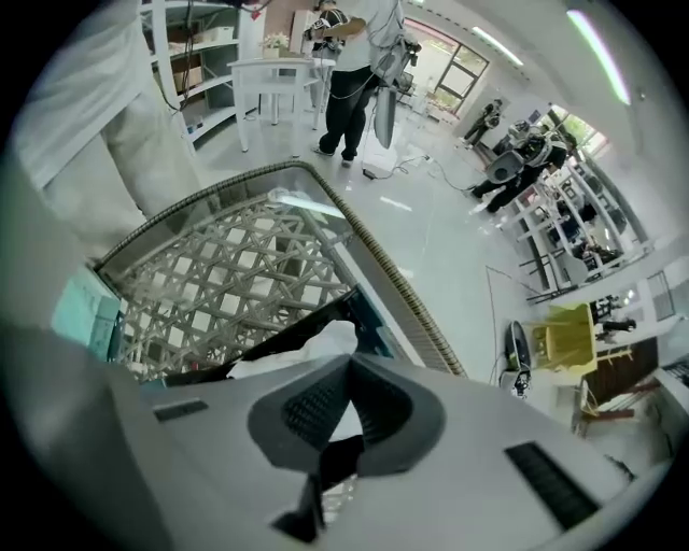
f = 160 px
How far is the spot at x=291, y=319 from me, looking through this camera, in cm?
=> Approximately 17.0 centimeters.
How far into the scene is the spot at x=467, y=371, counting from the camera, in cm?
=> Approximately 83.8 centimeters.
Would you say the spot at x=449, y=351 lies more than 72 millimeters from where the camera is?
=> Yes.
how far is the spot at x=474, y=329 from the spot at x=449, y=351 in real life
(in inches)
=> Approximately 45.2 inches.
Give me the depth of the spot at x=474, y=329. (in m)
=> Approximately 0.971 meters.
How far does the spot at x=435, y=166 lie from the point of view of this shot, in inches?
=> Approximately 70.1 inches.
